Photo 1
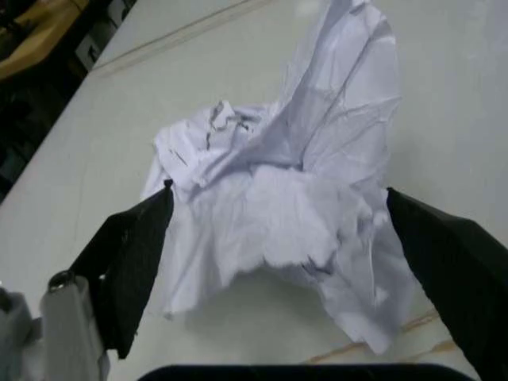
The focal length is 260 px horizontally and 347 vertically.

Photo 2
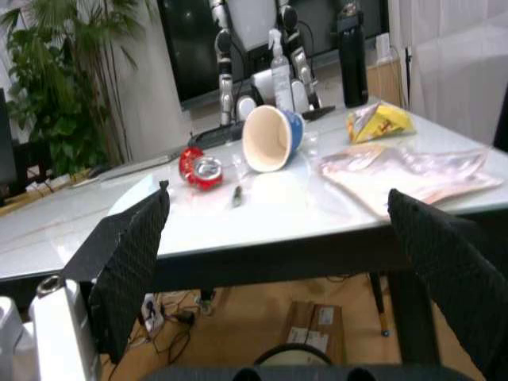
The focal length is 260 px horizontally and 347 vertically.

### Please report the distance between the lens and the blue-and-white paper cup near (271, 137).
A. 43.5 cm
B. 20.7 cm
A. 43.5 cm

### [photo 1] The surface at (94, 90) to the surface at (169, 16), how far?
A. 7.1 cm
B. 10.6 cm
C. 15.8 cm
C. 15.8 cm

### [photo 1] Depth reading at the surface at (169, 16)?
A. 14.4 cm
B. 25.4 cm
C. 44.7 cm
C. 44.7 cm

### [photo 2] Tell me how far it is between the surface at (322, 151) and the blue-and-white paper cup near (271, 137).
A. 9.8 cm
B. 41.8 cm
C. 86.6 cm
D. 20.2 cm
A. 9.8 cm

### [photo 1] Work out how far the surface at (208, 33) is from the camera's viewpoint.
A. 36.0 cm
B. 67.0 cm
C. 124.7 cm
A. 36.0 cm

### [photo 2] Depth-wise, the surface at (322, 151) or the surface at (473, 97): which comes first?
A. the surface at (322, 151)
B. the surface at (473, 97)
A. the surface at (322, 151)

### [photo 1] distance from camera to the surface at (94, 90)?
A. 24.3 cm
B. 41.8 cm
B. 41.8 cm

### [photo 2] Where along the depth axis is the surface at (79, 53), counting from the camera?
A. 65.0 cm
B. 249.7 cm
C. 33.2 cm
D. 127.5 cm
B. 249.7 cm

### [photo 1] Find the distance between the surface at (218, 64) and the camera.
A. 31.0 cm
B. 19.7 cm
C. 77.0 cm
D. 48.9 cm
A. 31.0 cm

